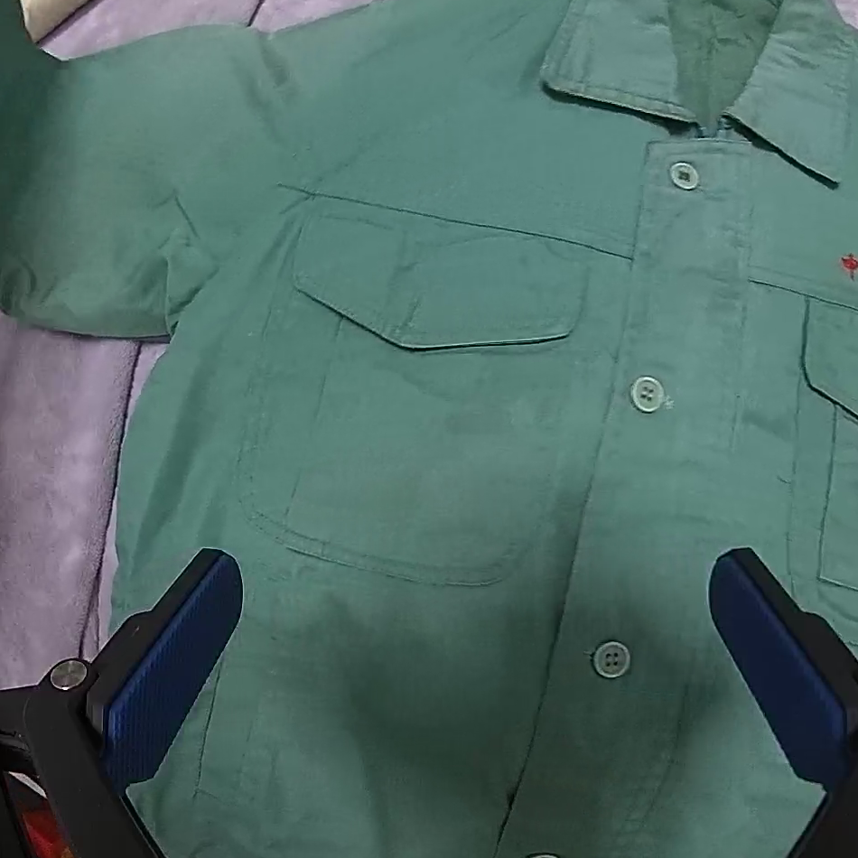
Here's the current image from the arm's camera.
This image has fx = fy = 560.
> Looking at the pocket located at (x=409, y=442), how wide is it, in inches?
5.4 in
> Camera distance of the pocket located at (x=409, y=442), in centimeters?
23.3 cm
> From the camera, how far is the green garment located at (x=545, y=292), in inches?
9.5 in
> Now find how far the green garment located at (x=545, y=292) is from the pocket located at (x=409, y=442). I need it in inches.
3.5 in
